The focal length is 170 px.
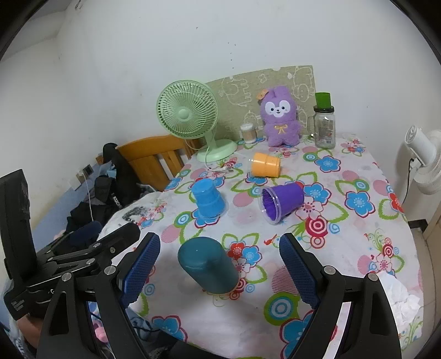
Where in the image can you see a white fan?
(424, 163)

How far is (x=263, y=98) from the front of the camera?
0.54m

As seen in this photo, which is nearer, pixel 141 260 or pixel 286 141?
pixel 141 260

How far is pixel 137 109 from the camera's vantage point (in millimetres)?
770

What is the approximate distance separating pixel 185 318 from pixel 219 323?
6.0 centimetres

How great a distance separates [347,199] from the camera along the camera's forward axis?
0.30m

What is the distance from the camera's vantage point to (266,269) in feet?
0.85

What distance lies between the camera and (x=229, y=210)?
40.3 centimetres

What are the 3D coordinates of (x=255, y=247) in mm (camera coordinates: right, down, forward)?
(68, 109, 301)

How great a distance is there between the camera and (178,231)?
399 millimetres

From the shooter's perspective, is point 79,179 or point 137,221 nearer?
point 137,221

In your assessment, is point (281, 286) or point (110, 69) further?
point (110, 69)

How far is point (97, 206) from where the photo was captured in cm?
89.9

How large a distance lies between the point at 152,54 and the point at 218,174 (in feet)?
2.12

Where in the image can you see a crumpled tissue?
[397,295]

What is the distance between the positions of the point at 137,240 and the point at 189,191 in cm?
38.8

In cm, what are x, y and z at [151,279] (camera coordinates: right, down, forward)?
(-14.4, 19.0, 30.3)

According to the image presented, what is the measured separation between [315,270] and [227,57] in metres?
0.70

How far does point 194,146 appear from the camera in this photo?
2.549ft
